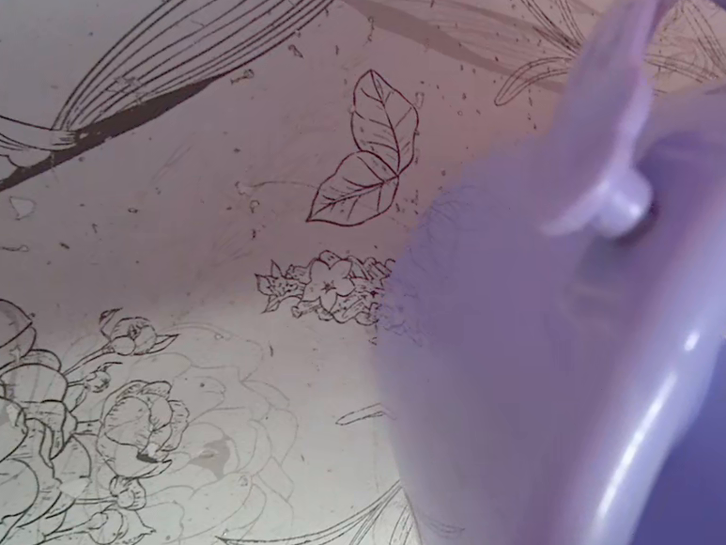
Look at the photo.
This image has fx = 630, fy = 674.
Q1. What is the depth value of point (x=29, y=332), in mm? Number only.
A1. 252

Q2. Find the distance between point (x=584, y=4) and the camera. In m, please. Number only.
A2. 0.294

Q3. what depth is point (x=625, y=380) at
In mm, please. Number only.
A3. 57

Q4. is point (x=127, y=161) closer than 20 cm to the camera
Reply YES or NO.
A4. NO

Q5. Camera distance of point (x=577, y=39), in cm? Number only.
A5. 29.1

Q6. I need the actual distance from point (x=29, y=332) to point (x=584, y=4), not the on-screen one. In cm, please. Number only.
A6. 26.2

